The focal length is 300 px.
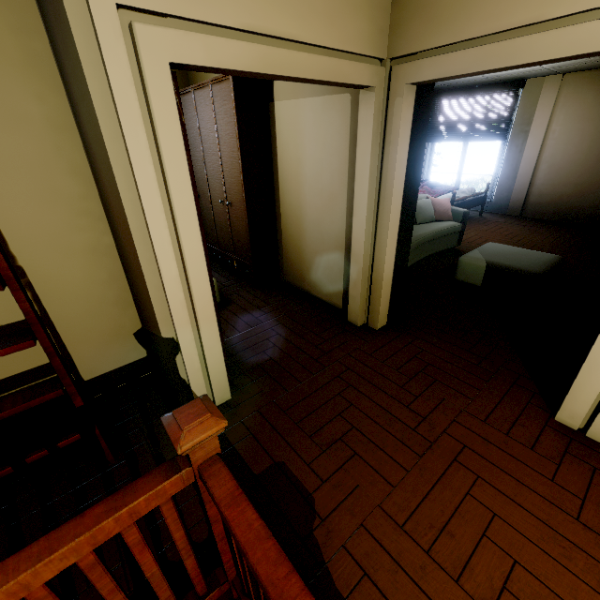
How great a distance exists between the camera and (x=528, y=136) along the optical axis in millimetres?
6703

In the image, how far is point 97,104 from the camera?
130 centimetres

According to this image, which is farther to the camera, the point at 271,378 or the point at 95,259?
the point at 271,378

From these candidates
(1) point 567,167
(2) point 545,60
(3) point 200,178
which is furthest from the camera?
(1) point 567,167

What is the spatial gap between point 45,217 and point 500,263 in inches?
173

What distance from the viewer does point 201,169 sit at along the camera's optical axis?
168 inches

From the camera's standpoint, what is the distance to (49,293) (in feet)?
6.53

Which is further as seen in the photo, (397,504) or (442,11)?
(442,11)

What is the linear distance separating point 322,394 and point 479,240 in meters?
5.00

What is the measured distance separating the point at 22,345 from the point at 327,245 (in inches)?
105

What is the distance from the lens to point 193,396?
212 cm

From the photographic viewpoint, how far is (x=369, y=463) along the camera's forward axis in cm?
185

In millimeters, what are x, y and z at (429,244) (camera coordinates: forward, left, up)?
(4762, -2061, 885)

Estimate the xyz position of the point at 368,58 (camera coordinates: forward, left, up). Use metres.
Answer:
(2.14, -0.49, 1.72)

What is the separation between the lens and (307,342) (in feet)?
9.78

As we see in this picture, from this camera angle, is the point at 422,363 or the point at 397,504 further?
the point at 422,363

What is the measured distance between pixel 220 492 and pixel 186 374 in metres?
1.37

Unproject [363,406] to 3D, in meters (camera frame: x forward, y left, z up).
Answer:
(2.25, -0.48, -0.80)

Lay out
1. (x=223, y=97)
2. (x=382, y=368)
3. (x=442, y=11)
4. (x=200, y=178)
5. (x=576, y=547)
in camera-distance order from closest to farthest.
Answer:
(x=576, y=547), (x=442, y=11), (x=382, y=368), (x=223, y=97), (x=200, y=178)

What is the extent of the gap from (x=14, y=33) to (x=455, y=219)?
5499 mm

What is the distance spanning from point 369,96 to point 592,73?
668 cm

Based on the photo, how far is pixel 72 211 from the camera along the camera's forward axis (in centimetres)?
192

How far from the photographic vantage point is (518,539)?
1.49 meters
